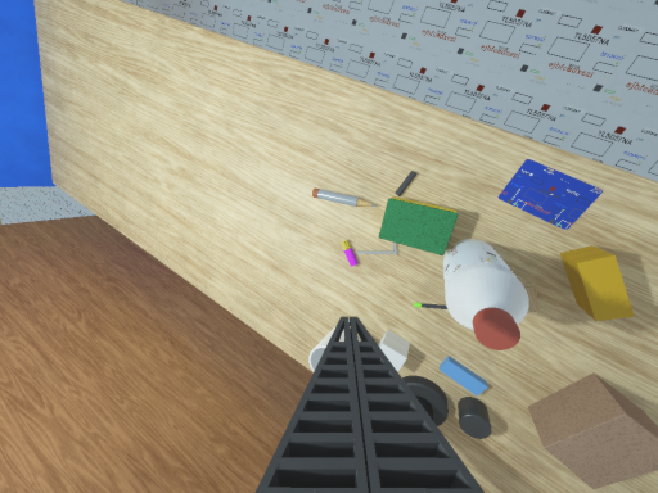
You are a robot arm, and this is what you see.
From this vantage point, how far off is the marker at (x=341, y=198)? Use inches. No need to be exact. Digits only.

15

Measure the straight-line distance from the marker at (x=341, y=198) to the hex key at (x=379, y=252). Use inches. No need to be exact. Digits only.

4

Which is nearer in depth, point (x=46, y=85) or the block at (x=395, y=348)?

block at (x=395, y=348)

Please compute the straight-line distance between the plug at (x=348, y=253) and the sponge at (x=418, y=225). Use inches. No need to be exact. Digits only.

5

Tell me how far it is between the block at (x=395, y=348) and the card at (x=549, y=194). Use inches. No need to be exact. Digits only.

12

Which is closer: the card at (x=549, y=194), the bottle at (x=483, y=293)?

bottle

